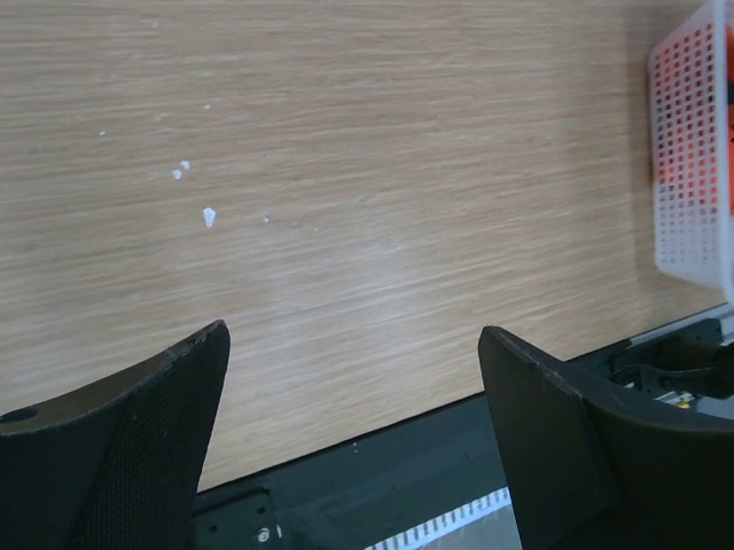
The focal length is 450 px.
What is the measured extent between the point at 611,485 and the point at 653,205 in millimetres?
591

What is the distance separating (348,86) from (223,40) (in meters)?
0.112

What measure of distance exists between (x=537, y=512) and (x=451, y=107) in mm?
417

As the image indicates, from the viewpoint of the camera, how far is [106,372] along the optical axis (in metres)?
0.346

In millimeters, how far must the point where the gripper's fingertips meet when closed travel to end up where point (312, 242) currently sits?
262

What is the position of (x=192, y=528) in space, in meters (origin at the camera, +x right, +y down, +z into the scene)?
(-0.143, 0.204, 0.361)

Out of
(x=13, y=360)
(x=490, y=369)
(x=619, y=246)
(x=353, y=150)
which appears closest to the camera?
(x=490, y=369)

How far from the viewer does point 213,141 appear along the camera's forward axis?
371 mm

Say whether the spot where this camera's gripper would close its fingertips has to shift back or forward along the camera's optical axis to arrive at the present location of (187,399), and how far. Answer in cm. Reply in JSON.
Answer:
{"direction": "back", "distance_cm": 3.8}

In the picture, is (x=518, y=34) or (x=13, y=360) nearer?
(x=13, y=360)

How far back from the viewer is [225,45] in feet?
1.221

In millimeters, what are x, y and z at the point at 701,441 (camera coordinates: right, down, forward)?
(41, 20, 54)

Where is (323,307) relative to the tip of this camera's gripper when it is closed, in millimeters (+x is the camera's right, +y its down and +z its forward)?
(-36, 9, 258)

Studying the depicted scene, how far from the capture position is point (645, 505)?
0.066m

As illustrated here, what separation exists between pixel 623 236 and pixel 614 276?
0.166 feet

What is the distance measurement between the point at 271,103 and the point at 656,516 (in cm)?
39.2

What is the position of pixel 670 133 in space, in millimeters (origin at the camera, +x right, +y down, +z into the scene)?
(349, -167, 515)

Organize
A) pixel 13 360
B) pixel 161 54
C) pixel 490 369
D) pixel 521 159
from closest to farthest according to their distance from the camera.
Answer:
pixel 490 369, pixel 13 360, pixel 161 54, pixel 521 159

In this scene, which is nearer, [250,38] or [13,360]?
[13,360]

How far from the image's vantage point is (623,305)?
54.3 centimetres

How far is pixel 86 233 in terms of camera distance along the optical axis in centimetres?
33.9

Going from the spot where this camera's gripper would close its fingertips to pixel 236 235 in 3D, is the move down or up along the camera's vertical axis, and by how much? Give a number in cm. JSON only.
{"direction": "up", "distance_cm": 5.4}

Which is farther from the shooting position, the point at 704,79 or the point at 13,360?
the point at 704,79

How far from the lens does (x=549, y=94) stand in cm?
49.6

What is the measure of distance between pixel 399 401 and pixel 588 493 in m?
0.367

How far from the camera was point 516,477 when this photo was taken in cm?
11.7

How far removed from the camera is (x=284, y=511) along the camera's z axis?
396mm
